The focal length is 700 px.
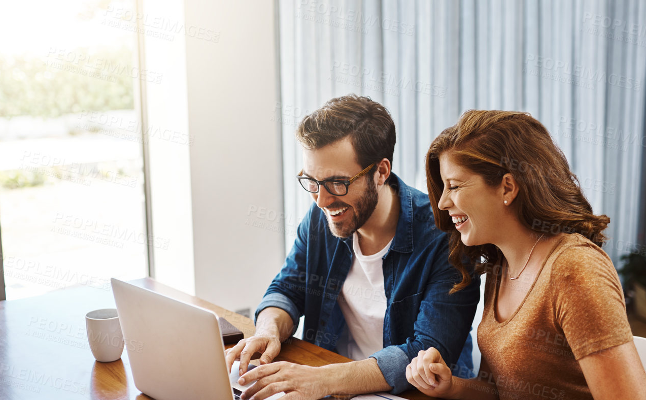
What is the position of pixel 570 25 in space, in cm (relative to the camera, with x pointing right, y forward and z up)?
(145, 415, 102)

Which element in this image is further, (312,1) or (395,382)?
(312,1)

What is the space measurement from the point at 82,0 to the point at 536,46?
95.1 inches

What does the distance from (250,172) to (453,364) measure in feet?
5.30

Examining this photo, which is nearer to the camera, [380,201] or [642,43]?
[380,201]

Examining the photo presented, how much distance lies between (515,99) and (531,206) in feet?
8.47

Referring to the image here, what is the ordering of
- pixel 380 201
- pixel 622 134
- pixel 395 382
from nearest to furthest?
1. pixel 395 382
2. pixel 380 201
3. pixel 622 134

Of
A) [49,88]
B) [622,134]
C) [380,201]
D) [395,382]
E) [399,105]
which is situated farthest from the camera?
[622,134]

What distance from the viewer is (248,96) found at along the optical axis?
301 cm

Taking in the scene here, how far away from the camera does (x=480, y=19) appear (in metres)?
3.64

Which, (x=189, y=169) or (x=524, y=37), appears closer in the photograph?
(x=189, y=169)

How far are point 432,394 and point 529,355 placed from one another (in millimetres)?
210

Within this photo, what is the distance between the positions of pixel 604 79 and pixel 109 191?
3.12 meters

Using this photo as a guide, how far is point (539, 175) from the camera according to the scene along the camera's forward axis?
1.41 metres

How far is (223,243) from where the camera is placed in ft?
9.90

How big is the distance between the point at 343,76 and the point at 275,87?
0.32 metres

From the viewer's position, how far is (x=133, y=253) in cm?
312

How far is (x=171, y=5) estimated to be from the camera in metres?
2.84

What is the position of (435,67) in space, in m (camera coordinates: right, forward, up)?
(0.55, 3.45, 0.65)

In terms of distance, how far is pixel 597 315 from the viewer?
124 centimetres

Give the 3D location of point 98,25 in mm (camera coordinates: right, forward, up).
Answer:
(-917, 2900, 712)

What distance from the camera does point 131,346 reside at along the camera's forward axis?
1.42 m

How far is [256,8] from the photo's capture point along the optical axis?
299cm
